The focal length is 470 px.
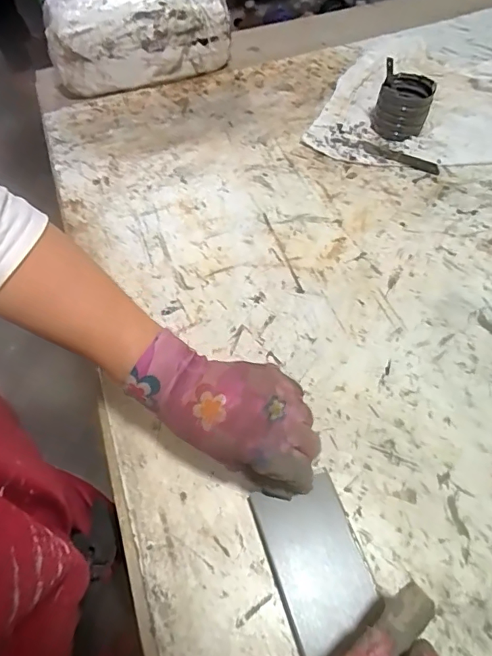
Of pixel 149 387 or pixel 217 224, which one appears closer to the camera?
pixel 149 387

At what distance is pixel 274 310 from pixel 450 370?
177 millimetres

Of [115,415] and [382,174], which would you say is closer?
[115,415]

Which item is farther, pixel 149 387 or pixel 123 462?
pixel 123 462

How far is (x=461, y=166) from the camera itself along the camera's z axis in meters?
0.58

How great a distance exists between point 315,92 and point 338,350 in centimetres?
43.3

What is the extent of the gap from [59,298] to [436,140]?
1.688ft

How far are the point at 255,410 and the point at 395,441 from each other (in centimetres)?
15.4

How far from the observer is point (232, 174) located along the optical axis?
58.6 cm

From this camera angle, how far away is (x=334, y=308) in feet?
1.56

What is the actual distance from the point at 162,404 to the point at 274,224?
0.28 m

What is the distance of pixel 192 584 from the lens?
35.1 cm

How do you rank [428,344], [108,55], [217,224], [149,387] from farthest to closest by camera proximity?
[108,55] → [217,224] → [428,344] → [149,387]

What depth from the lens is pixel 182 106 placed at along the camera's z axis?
0.67 m

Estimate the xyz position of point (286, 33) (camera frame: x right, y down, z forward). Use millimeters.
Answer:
(69, -498, 778)

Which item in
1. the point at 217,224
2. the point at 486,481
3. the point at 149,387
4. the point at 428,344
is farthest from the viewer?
the point at 217,224

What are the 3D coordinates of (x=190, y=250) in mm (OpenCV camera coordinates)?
(-62, -87, 520)

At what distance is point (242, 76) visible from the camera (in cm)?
70.4

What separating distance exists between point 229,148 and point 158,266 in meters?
0.21

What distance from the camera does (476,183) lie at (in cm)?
56.2

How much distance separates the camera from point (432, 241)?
518 mm

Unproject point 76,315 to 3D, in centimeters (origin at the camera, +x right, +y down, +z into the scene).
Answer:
(-12.1, -0.9, 33.3)

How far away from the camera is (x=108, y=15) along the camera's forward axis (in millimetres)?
610
